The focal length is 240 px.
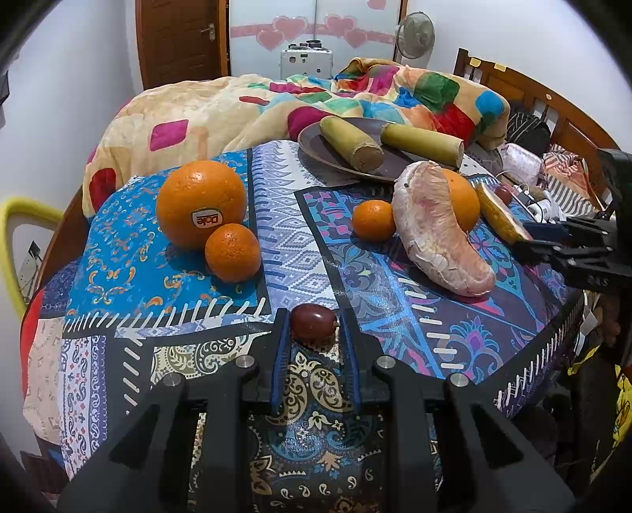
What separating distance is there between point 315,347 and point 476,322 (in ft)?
0.339

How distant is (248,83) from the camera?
676 millimetres

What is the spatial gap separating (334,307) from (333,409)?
59 millimetres

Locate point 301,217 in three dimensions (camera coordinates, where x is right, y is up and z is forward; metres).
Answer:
(-0.012, 0.029, 0.189)

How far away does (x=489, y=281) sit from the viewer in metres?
0.133

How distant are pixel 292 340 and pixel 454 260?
0.109 m

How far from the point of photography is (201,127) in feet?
1.350

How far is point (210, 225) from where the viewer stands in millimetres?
137

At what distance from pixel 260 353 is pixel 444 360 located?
99 mm

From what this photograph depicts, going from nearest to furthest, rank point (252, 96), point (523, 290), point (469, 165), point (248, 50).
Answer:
1. point (523, 290)
2. point (469, 165)
3. point (252, 96)
4. point (248, 50)

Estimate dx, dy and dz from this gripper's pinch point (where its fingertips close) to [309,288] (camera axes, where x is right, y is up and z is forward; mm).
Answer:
(-4, 14, 16)

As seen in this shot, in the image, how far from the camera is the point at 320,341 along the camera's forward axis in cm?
12.3

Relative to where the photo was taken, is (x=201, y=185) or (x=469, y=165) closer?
(x=201, y=185)

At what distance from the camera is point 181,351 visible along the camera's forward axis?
0.374 ft

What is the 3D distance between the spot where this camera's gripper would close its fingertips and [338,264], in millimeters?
43

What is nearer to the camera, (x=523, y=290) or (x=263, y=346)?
(x=263, y=346)

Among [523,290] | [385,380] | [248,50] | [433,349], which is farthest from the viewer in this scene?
[248,50]

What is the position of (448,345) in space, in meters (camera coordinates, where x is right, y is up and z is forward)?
(0.076, -0.052, 0.118)

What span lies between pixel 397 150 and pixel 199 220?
0.829ft

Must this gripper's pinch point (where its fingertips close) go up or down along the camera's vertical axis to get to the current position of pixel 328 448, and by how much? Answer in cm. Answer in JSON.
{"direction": "down", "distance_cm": 5.3}

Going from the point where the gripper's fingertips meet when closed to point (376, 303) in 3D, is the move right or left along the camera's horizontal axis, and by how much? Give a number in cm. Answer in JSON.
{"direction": "right", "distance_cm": 3.6}

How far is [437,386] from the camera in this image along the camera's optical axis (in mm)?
65

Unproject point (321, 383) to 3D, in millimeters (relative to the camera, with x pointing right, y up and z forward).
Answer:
(2, -62, 105)

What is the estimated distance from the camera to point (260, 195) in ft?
0.659

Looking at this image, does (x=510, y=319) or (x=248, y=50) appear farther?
(x=248, y=50)

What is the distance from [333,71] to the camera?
5.242 ft

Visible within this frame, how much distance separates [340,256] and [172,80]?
273.5cm
